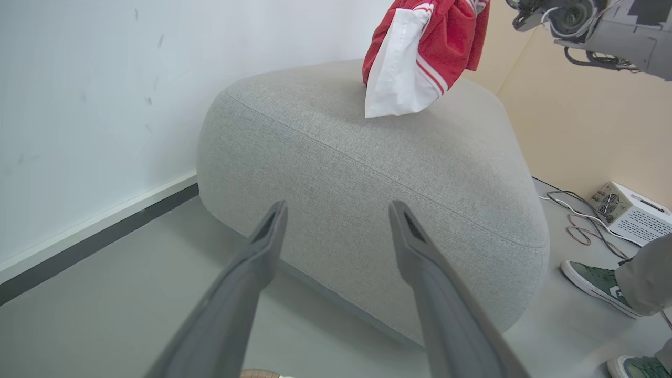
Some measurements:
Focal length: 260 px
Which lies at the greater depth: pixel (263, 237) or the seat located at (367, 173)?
seat located at (367, 173)
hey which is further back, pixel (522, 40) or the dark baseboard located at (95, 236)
pixel (522, 40)
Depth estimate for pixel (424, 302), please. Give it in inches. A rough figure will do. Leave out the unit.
3
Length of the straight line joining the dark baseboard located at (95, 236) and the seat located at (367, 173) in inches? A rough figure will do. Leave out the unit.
19
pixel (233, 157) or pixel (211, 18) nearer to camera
pixel (233, 157)
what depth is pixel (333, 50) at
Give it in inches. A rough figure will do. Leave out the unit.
32
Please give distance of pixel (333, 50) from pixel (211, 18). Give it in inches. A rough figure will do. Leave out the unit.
19
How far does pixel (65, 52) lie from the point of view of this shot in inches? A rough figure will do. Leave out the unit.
11
